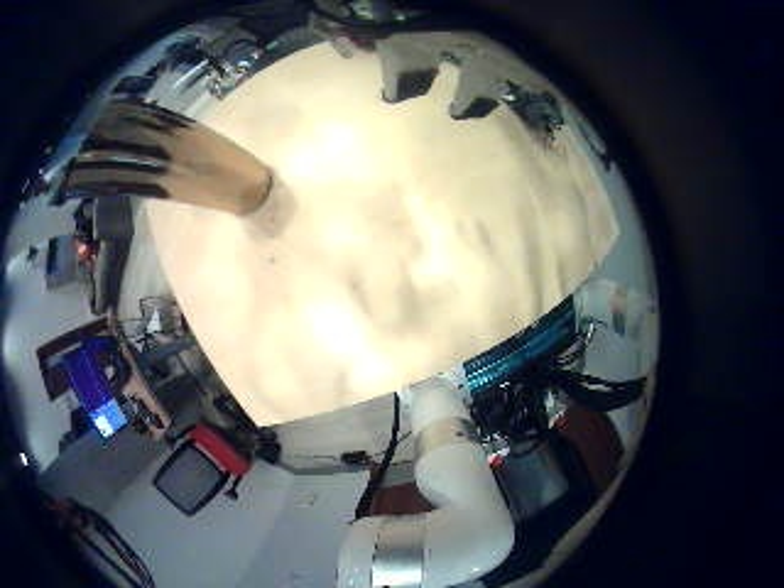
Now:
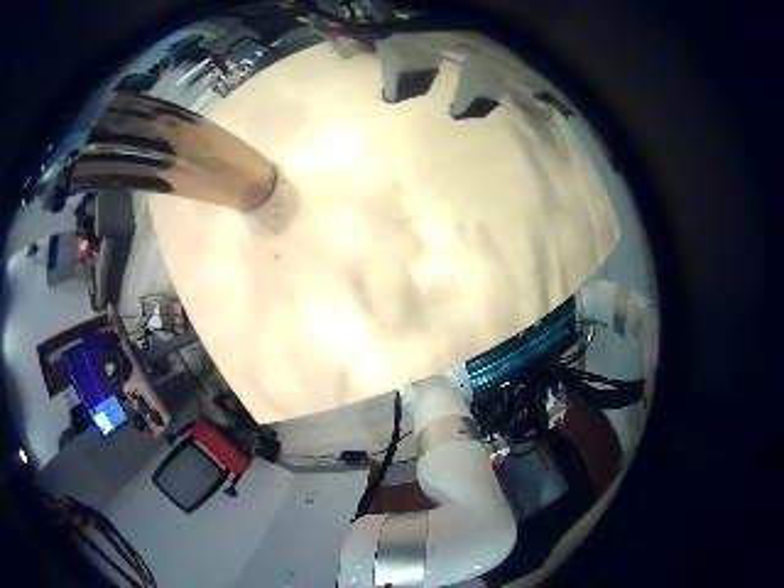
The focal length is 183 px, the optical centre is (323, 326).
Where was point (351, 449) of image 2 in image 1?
[351, 450]
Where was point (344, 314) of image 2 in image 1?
[342, 316]
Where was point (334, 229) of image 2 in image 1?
[331, 230]
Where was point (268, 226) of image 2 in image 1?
[264, 229]
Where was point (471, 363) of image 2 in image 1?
[470, 364]
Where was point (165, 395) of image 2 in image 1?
[165, 398]
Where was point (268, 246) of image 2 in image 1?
[265, 249]
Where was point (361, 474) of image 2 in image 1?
[361, 475]
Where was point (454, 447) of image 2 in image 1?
[452, 448]
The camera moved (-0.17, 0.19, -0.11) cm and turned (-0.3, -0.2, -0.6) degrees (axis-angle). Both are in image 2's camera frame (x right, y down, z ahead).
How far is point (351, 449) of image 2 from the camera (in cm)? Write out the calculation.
In image 1: (351, 450)
Lens distortion: too large to triangulate
Depth ≈ 140.9 cm
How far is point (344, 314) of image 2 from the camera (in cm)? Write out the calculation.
In image 1: (342, 316)
Lens distortion: small
With the camera's turn undone = (342, 316) rotated by (0.3, 0.2, 0.6) degrees = (343, 315)
Disparity in x = 343 − 344 = -1 px, too small to triangulate
Depth ≈ 28.5 cm
